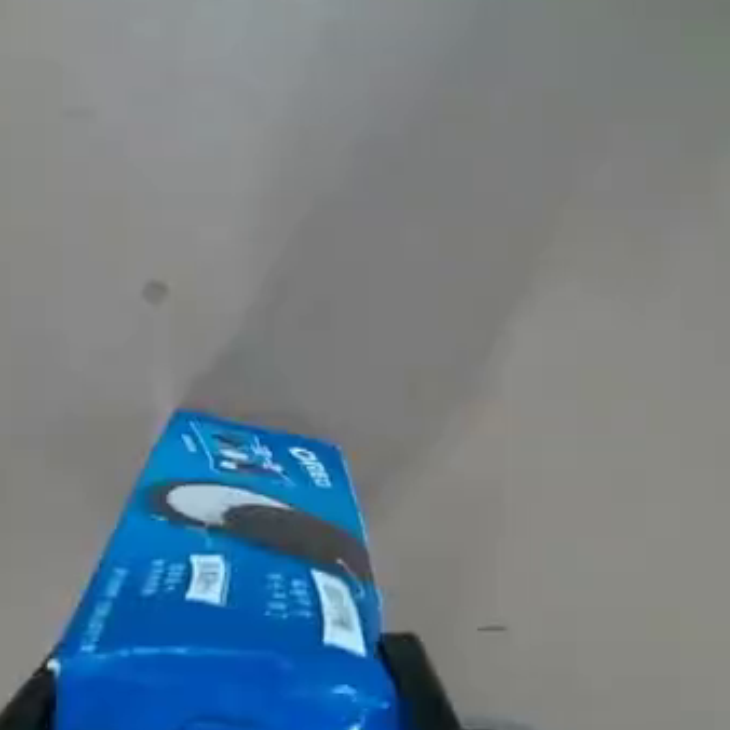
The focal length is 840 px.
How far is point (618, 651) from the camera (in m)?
0.313
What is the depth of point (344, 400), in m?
0.300
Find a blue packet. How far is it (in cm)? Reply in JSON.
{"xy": [227, 722], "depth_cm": 11.7}
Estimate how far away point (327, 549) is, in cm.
17.1
